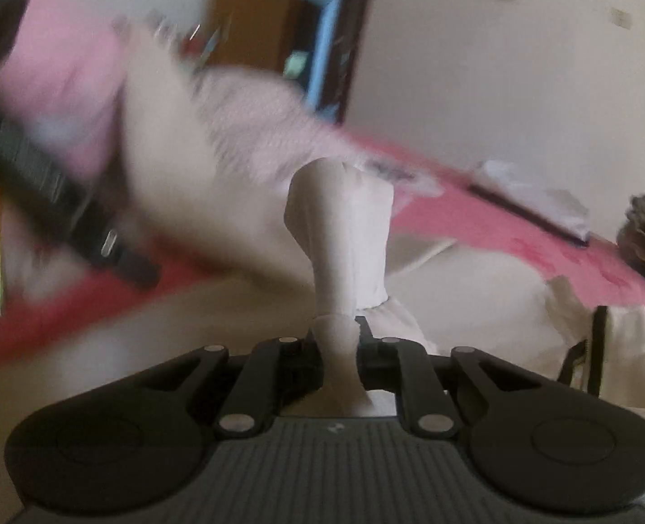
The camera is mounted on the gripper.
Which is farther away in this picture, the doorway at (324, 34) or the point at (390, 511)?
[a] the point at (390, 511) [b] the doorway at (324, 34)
b
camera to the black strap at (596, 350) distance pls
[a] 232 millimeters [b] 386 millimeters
a
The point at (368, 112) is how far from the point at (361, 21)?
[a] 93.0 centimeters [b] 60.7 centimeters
b
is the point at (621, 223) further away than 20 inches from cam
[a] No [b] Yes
b
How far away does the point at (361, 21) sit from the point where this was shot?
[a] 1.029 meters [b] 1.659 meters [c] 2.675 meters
b
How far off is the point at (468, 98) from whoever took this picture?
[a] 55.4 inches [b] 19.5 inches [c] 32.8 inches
a
